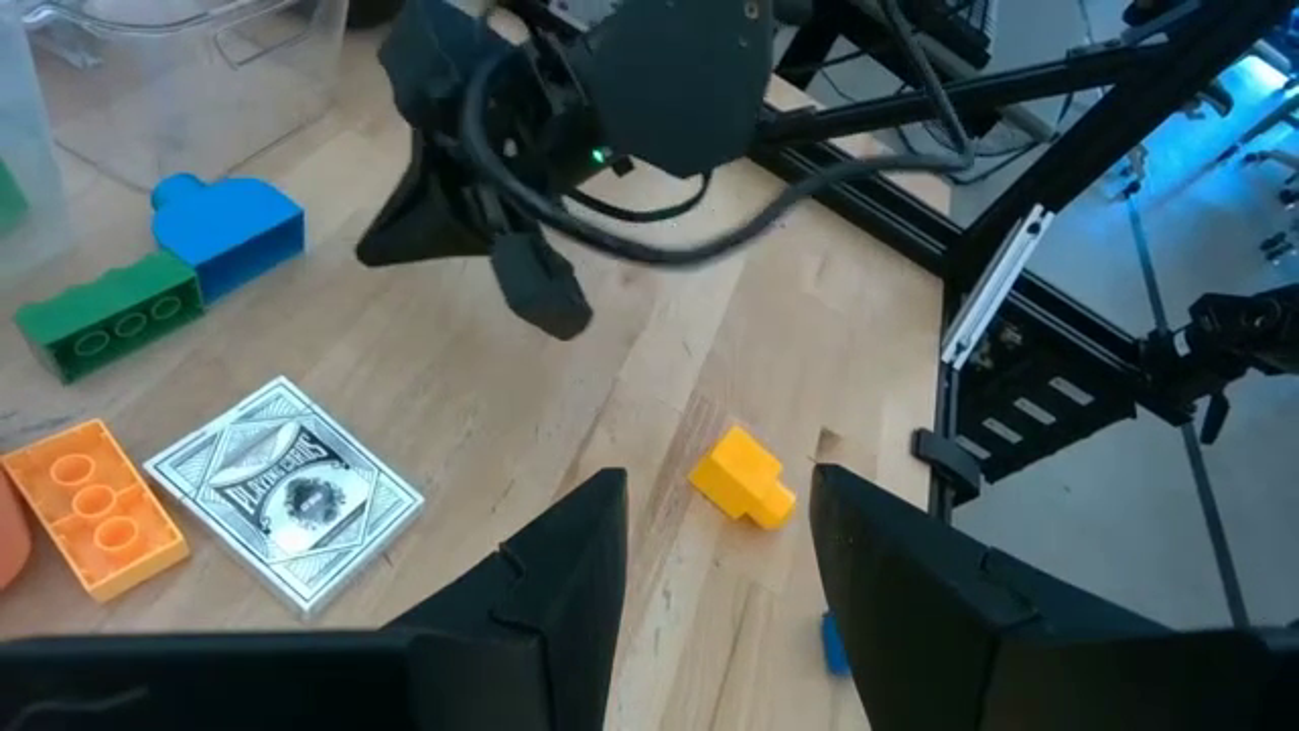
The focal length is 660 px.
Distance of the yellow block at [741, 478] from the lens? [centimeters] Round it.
36 cm
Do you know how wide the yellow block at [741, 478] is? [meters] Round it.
0.06 m
